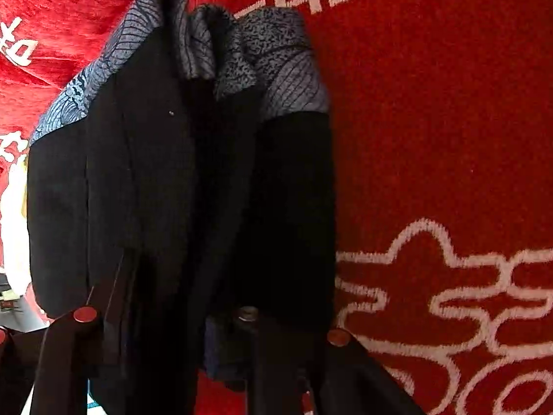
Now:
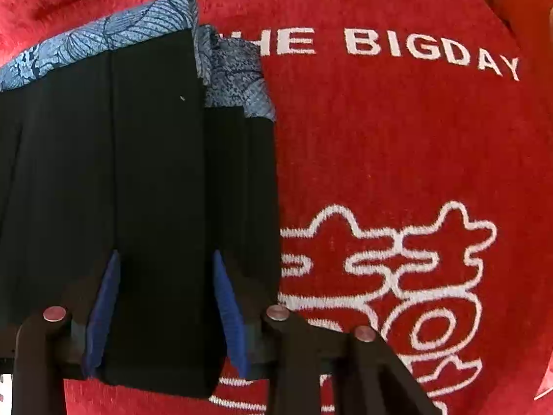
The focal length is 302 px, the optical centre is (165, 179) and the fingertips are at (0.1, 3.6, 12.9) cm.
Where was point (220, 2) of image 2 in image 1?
out of view
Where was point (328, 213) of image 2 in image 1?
[413, 232]
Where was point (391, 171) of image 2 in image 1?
[496, 160]
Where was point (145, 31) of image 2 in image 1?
[126, 45]
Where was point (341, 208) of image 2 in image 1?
[431, 224]
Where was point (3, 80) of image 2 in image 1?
[61, 115]
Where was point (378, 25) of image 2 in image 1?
out of view
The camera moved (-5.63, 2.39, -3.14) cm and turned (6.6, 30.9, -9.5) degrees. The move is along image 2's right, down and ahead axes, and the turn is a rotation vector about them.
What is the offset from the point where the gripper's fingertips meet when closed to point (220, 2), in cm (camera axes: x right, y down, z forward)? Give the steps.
In image 1: out of view, so can't triangulate
Depth ≈ 21.3 cm
Right of the camera ≈ 4.5 cm
Down from the camera ≈ -14.4 cm
Offset = (right, down, depth) − fingertips = (4.5, -14.4, 21.3) − (0.1, 3.6, 12.9) = (4.4, -18.0, 8.4) cm
Would the fingertips close on that exact spot? no
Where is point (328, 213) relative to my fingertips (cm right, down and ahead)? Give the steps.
In image 1: (413, 232)
Lens distortion: too large to triangulate
Depth ≈ 14.7 cm
Right of the camera ≈ 8.9 cm
Down from the camera ≈ 1.9 cm
Offset = (right, down, depth) − fingertips = (8.9, 1.9, 14.7) − (0.1, 3.6, 12.9) = (8.8, -1.7, 1.8) cm
Would the fingertips close on that exact spot? no
